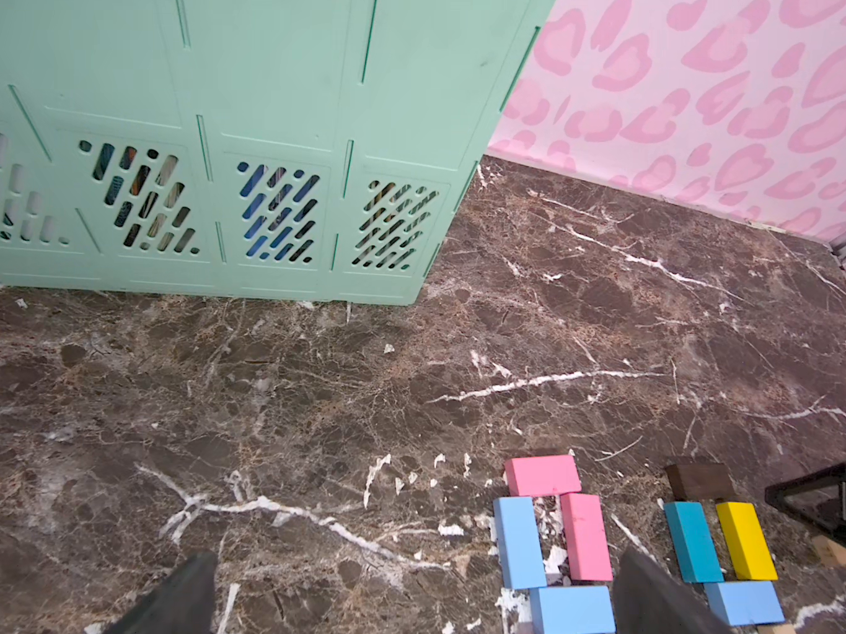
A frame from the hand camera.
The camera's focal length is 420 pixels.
Determine the lateral and vertical displacement of the end effector required to align it with the mint green file box at pixel (222, 99) in the end effector's frame. Answer: Left by 10.0 cm, up by 9.5 cm.
Distance the end effector must still advance to draw even with the mint green file box at pixel (222, 99)? Answer: ~18.2 cm.
